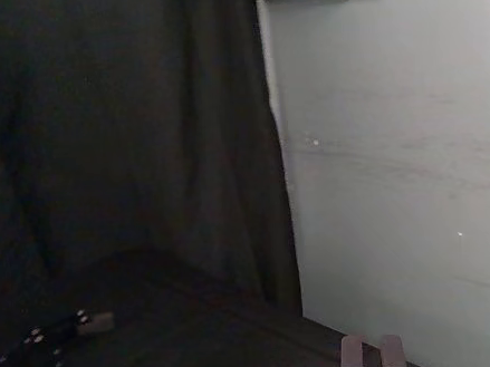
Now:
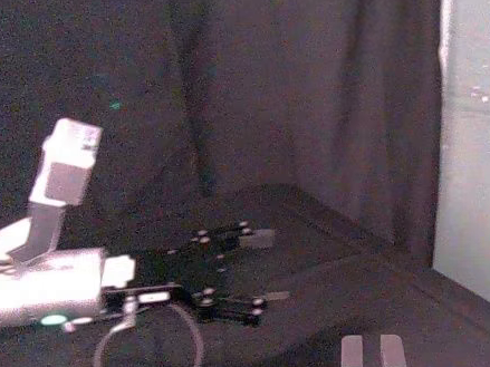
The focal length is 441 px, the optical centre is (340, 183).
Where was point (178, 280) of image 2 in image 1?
out of view
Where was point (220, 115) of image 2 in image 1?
[56, 192]
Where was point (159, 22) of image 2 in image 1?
out of view
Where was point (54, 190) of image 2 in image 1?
out of view
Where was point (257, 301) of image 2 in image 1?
out of view
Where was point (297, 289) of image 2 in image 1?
[154, 358]
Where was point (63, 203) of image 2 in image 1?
out of view
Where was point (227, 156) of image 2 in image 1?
[70, 232]
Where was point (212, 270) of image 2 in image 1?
out of view
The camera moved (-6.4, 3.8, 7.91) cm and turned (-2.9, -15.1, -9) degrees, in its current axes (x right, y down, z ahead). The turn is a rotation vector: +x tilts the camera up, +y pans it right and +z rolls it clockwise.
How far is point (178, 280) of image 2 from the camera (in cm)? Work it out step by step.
In image 1: out of view, so can't triangulate
Depth by eye ≈ 37.7 cm
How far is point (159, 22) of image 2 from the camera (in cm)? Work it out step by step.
In image 1: out of view, so can't triangulate
Depth by eye ≈ 71.2 cm
